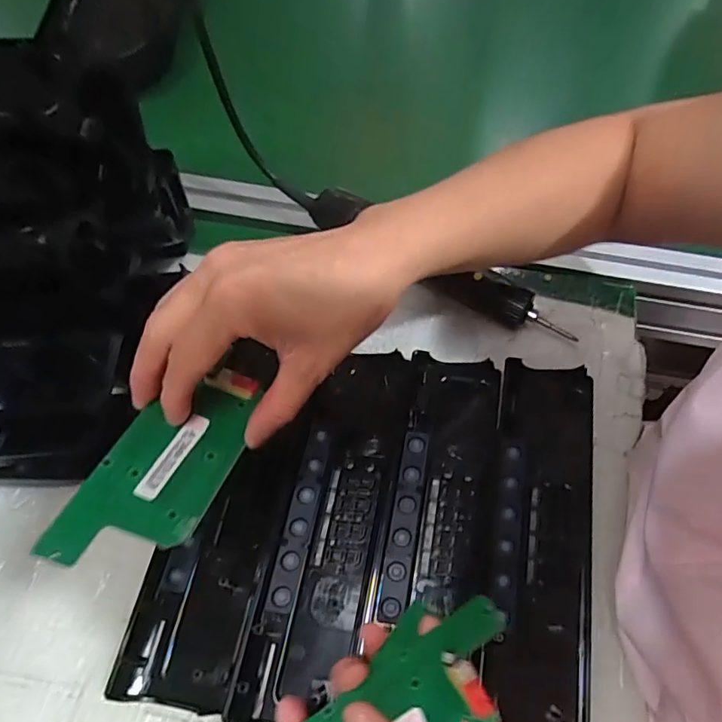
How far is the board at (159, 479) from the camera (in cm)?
25.4
